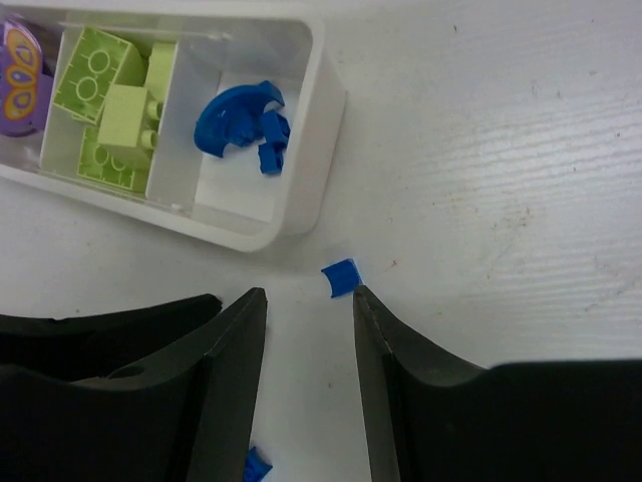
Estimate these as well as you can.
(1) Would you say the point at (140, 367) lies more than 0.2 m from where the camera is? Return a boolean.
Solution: False
